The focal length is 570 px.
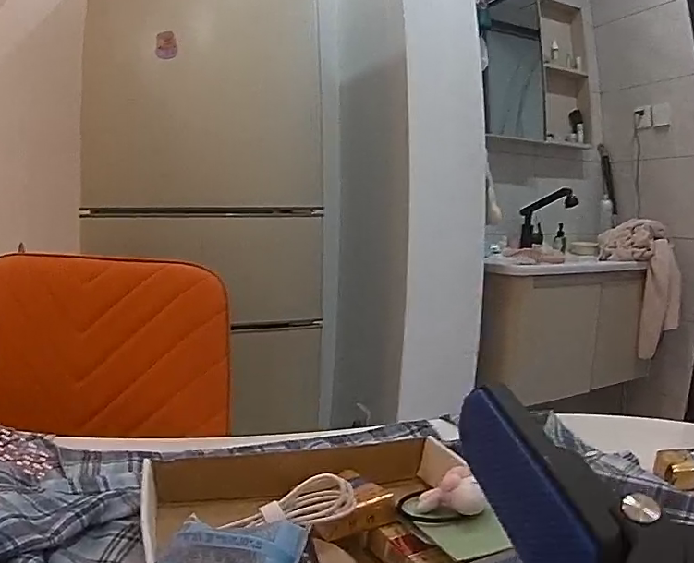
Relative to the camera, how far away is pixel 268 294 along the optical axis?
1.220 metres

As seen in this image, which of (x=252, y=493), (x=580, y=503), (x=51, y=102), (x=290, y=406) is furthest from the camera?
(x=51, y=102)

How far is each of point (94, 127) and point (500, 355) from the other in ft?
4.143

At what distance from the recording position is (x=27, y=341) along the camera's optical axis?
605 millimetres

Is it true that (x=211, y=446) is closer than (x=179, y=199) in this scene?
Yes

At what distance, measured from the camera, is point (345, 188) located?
1.783 metres

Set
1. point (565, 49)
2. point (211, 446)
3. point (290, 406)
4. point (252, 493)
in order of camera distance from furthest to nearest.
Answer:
1. point (565, 49)
2. point (290, 406)
3. point (211, 446)
4. point (252, 493)

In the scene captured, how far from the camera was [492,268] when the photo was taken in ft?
5.412

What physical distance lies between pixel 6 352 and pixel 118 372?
0.500ft

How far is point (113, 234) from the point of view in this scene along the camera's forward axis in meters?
1.081

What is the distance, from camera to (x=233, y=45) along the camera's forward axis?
44.56 inches

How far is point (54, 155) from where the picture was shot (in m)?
1.448

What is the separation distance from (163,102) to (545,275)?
3.745 feet

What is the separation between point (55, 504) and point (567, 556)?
402mm

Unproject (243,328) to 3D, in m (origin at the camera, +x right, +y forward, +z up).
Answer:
(-0.221, 1.209, -0.102)

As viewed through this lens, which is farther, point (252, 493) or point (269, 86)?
point (269, 86)

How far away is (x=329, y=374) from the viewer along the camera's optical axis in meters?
1.880

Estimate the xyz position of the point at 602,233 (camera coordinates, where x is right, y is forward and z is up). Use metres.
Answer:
(0.980, 1.994, 0.151)

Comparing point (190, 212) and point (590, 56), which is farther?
point (590, 56)

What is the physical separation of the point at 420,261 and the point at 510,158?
85.3 cm

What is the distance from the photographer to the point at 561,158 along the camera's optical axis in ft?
7.063

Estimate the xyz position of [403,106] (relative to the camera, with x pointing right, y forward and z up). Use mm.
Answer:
(157, 1421, 445)

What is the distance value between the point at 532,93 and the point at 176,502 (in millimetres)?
2060
